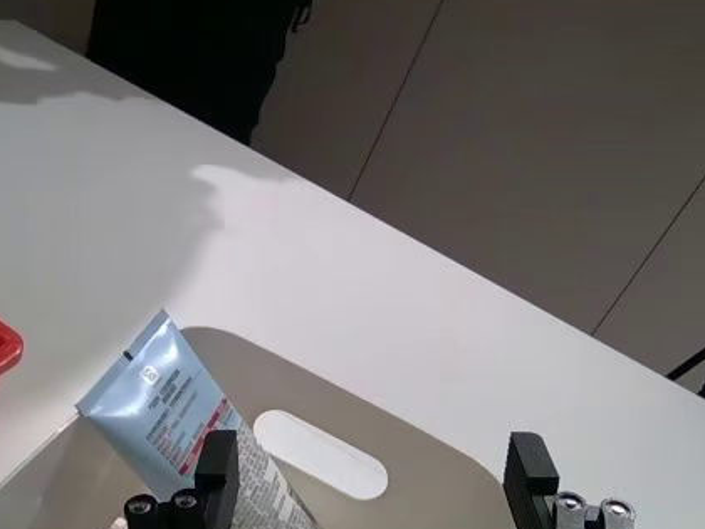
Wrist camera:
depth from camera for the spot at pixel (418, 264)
Roughly 0.830 m.
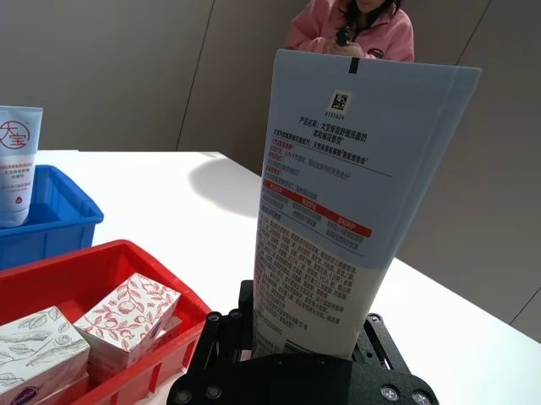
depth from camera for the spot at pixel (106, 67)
Roughly 1.349 m.
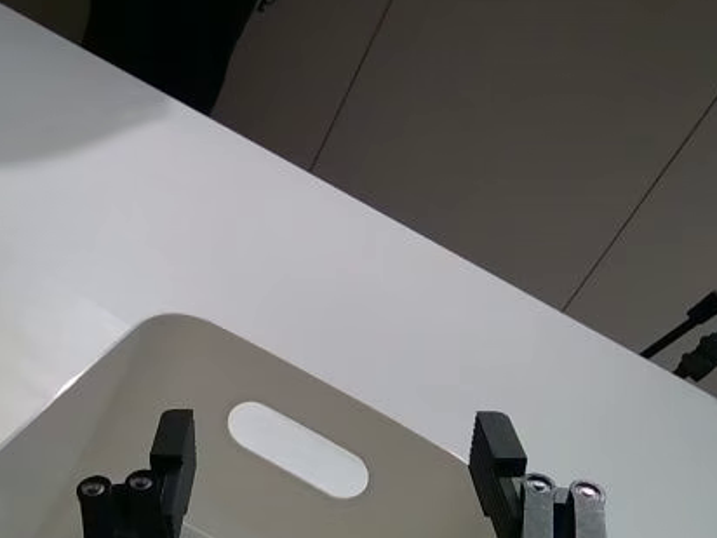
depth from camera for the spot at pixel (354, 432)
Roughly 0.367 m.
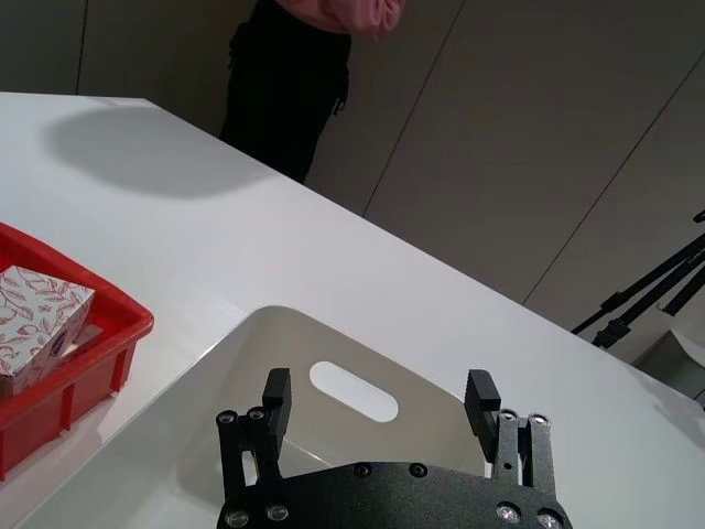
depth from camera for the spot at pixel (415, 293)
Roughly 0.732 m.
